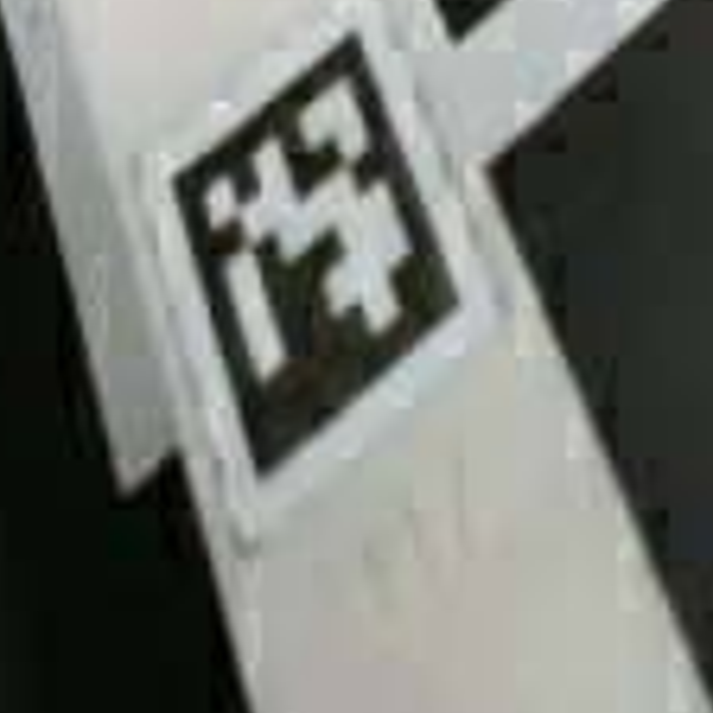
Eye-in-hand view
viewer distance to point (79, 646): 11.3 cm.
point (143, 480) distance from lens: 11.7 cm.
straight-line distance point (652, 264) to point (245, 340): 5.5 cm.
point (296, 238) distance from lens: 9.1 cm.
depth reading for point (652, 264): 12.0 cm.
